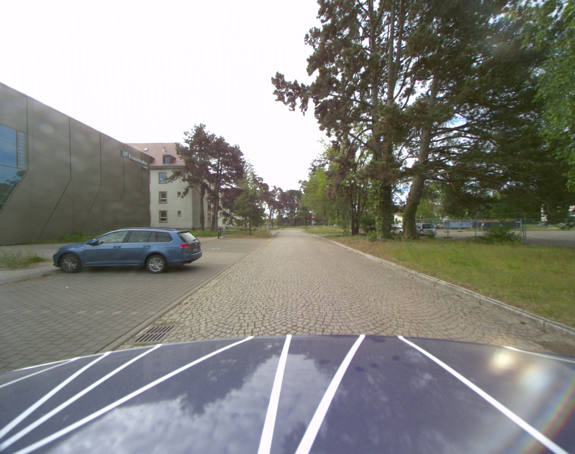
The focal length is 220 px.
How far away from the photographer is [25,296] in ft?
17.3

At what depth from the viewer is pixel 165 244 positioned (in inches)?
282

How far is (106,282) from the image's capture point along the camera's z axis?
653 centimetres

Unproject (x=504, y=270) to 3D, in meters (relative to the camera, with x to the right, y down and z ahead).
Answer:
(5.88, 1.18, 5.78)

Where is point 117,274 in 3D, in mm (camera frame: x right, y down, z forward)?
(-5921, 1642, 7617)

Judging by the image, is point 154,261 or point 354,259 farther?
point 354,259

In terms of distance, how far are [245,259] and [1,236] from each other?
1518cm

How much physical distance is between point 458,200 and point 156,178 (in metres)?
44.3

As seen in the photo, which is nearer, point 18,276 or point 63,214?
point 18,276

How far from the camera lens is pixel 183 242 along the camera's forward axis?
7511 mm

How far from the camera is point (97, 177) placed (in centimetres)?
1979

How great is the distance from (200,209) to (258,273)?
125 feet

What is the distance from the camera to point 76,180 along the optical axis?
17803 mm

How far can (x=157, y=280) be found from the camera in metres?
6.81

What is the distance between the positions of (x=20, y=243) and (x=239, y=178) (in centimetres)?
2735

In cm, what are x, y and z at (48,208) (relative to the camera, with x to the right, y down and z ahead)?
(-1711, -129, 1572)

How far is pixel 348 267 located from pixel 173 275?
6307 mm

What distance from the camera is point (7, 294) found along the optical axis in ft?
17.6

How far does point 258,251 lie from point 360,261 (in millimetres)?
7114

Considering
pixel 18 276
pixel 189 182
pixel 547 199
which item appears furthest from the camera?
pixel 189 182

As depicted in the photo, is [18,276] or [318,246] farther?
[318,246]

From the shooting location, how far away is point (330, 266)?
8440 mm

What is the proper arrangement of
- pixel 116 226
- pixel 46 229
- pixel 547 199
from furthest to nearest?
pixel 116 226, pixel 46 229, pixel 547 199
